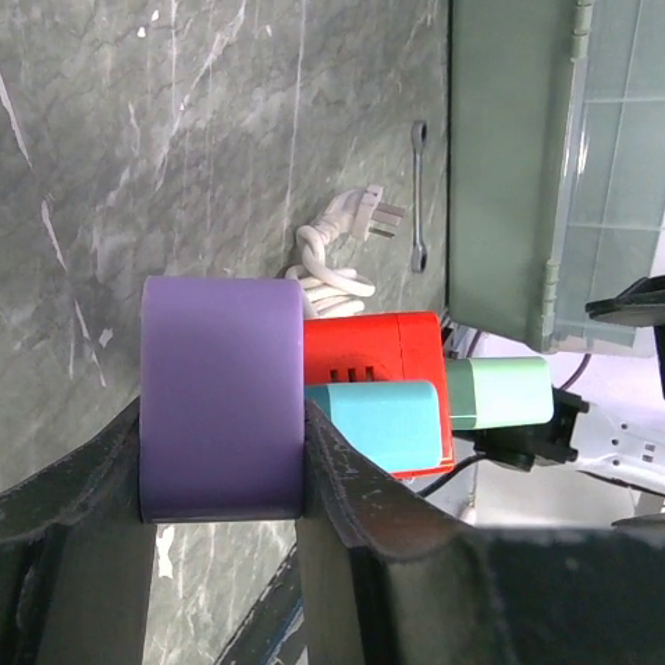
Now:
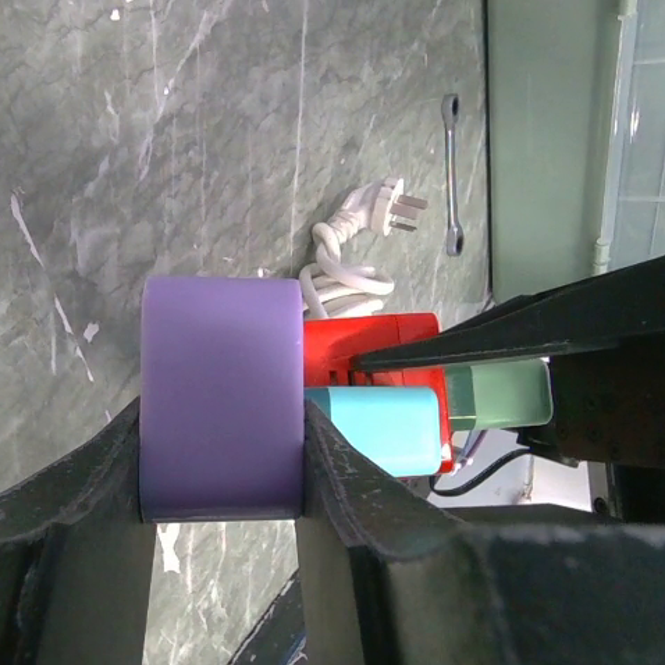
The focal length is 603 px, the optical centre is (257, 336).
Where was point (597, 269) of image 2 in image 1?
[547, 288]
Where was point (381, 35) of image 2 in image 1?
[364, 63]
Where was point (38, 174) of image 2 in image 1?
[67, 181]
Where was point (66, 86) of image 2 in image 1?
[95, 98]
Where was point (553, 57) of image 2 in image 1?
[511, 92]
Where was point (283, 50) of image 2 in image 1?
[281, 73]
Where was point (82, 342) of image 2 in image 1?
[97, 348]
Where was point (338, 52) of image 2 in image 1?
[328, 77]
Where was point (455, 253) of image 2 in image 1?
[419, 270]
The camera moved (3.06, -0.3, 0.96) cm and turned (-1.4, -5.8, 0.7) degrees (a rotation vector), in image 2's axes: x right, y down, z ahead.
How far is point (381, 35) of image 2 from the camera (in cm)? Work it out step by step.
In image 1: (364, 63)
Lens distortion: small
With the camera's turn undone = (364, 63) rotated by (1.4, 5.8, -0.7) degrees = (426, 37)
Disparity in x = 426 - 381 = 45 px
Pixels from centre = 426 - 257 = 169 px
Depth = (focal length * move right - pixels from centre * move ahead) / disparity = (603 * 3.06 - 169 * 0.96) / 45 = (1845.18 - 162.24) / 45 = 1682.94 / 45 = 37.4 cm
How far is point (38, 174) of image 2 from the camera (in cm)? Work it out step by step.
In image 1: (67, 181)
Lens distortion: small
With the camera's turn undone = (67, 181) rotated by (1.4, 5.8, -0.7) degrees = (129, 171)
Disparity in x = 129 - 38 = 91 px
Pixels from centre = 129 - 257 = -128 px
Depth = (focal length * move right - pixels from centre * move ahead) / disparity = (603 * 3.06 - (-128) * 0.96) / 91 = (1845.18 - (-122.88)) / 91 = 1968.06 / 91 = 21.6 cm
